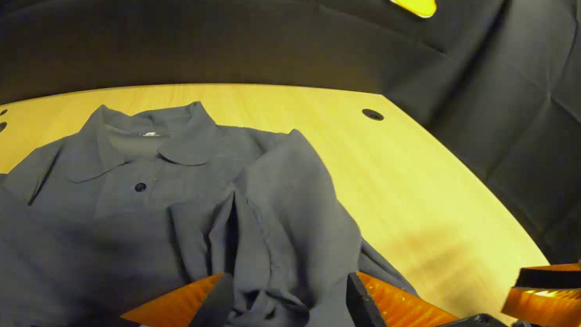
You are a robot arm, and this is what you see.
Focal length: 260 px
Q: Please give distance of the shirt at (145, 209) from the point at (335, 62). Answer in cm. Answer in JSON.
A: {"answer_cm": 48.4}
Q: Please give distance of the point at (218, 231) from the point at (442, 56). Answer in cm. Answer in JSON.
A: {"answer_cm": 69.4}
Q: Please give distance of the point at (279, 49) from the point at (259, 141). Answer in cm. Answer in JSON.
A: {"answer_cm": 24.1}
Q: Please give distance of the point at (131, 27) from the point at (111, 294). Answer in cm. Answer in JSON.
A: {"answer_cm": 45.6}
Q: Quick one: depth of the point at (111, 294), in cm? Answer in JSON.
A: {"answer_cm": 14.8}
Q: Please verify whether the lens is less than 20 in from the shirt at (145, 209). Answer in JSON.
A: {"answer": true}
